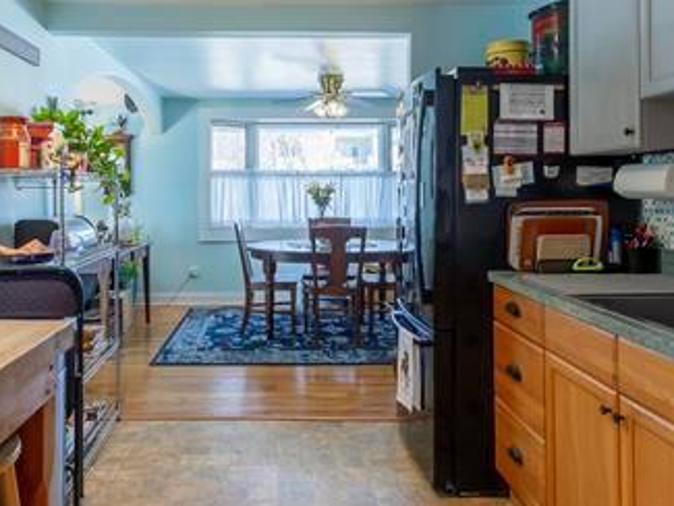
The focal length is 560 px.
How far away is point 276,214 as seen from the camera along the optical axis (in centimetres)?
606

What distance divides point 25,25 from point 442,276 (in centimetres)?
241

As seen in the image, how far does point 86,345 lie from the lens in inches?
97.3

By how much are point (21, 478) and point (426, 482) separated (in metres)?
1.58

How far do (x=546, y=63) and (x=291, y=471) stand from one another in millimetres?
2059

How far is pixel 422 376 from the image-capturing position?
2.54 metres

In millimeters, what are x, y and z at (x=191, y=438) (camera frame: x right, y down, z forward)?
(-724, 890, 2798)

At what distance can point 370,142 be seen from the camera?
608cm

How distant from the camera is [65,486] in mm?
2089

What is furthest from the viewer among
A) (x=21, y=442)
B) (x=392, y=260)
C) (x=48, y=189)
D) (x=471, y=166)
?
(x=392, y=260)

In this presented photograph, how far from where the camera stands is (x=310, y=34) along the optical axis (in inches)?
121

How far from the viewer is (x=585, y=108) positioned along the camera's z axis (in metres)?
2.21

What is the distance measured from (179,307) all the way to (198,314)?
424 mm

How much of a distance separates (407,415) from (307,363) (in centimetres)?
112

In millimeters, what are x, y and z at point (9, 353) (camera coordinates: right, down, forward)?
(-798, 240, 1321)

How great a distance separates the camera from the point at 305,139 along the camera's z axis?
237 inches

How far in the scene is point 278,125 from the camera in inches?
235

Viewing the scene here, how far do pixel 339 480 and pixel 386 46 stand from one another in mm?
2651

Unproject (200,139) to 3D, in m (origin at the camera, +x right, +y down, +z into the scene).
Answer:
(-1.50, -1.23, 5.85)

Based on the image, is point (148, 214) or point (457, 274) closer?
point (457, 274)

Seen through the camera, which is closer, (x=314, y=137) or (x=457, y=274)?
(x=457, y=274)

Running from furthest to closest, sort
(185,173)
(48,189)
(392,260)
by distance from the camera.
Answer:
(185,173)
(392,260)
(48,189)

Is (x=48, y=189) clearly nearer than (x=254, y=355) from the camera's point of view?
Yes
